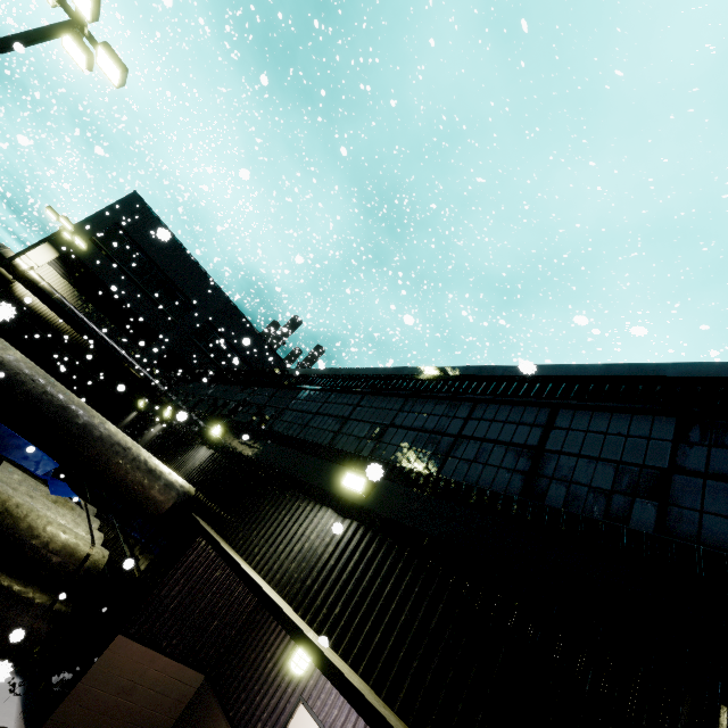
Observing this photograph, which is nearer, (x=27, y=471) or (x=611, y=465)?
(x=611, y=465)

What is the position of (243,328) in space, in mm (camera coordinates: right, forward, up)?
(-9504, 28828, 2838)

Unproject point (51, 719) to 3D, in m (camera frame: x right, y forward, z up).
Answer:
(-4.74, 5.53, -5.40)

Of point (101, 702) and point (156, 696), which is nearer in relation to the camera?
point (101, 702)

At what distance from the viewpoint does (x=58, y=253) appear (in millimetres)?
21484

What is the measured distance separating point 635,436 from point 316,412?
598 cm

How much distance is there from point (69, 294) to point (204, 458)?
19.5 m

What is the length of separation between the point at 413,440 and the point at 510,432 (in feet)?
5.04

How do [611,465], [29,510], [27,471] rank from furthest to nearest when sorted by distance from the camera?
1. [27,471]
2. [29,510]
3. [611,465]

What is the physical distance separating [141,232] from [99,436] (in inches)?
879

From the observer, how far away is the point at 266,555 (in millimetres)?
5527

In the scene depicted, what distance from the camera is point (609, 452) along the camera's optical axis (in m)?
3.97

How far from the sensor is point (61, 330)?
71.2 ft

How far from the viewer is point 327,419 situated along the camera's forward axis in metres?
7.87

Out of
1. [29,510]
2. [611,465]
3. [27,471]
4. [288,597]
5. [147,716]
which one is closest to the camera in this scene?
[611,465]

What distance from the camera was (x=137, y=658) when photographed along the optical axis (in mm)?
6250

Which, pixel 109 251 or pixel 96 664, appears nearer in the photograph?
pixel 96 664

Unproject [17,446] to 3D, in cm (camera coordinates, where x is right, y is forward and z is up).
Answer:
(-868, 912, -207)

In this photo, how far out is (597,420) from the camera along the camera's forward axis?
4320 millimetres

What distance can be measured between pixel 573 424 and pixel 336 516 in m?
3.44

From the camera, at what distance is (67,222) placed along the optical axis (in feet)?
63.9

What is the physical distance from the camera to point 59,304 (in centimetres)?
2048

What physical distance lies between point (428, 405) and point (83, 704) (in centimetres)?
729
